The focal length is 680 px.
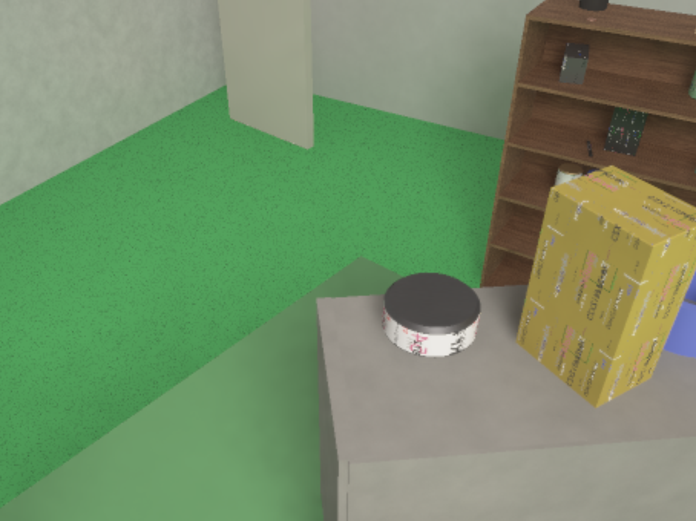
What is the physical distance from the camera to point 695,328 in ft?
1.92

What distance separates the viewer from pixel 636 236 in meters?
0.47

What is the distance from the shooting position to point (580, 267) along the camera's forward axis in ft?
1.70

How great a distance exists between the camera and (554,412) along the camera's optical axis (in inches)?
21.53

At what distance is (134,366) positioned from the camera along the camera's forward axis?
7.100 feet

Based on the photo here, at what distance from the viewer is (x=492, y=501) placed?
55.2 cm

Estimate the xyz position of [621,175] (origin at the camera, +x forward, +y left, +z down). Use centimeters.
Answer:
(53.5, -20.7, -6.4)

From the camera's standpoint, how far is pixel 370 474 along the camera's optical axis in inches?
20.16

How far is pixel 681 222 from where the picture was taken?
0.48 meters

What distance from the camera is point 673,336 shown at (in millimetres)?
597

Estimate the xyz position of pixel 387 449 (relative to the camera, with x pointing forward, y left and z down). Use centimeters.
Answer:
(51.3, -3.0, 14.4)
